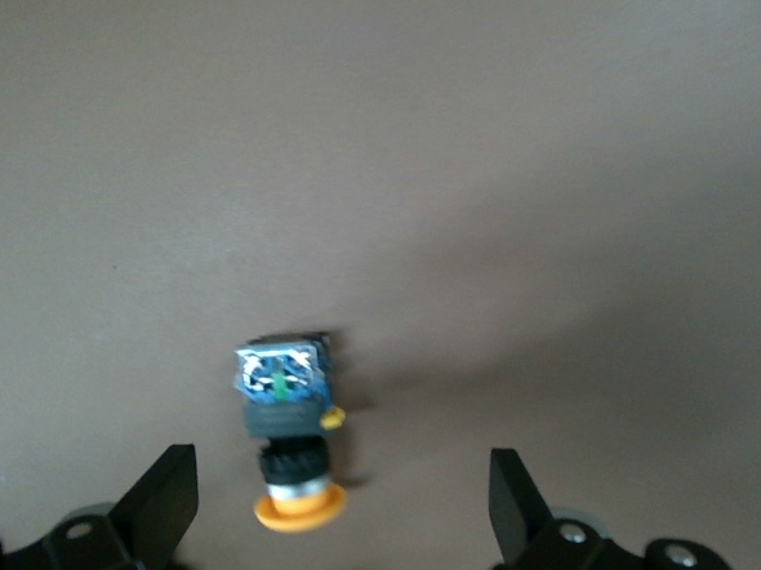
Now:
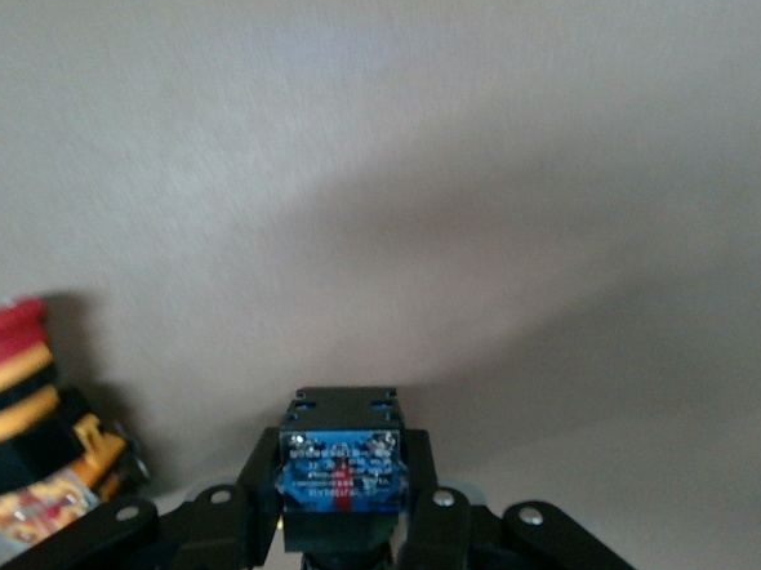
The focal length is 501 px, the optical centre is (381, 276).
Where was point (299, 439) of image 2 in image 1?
moved
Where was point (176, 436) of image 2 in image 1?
out of view
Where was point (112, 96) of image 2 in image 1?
[187, 387]
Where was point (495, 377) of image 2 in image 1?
[438, 561]
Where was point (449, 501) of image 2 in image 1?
on the gripper
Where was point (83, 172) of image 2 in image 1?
[169, 432]
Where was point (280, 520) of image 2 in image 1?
on the gripper
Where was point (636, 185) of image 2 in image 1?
[520, 437]
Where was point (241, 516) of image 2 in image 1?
on the gripper
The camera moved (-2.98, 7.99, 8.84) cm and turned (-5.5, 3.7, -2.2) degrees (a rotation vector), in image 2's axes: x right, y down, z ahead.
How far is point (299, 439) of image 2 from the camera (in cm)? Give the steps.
Match in image 1: it moved, so can't triangulate
Depth by eye ≈ 13.3 cm
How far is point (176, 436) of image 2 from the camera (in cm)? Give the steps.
Match in image 1: out of view, so can't triangulate
Depth by eye ≈ 16.5 cm
